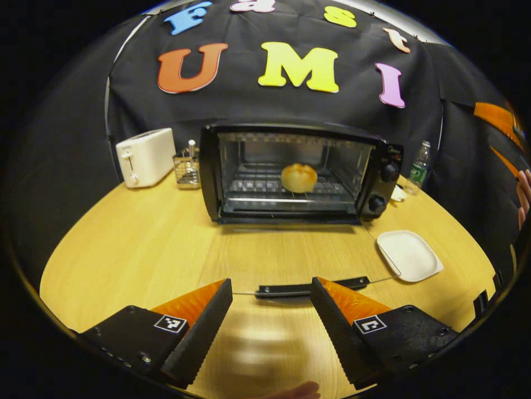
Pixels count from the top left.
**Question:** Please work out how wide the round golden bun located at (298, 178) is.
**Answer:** Something like 7 cm.

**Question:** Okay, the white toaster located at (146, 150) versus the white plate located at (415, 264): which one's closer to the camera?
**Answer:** The white plate is the nearer one.

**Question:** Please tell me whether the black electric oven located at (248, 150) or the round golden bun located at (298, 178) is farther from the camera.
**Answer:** The more distant is the black electric oven.

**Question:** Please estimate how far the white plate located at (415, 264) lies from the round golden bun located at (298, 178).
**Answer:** Somewhere around 28 cm.

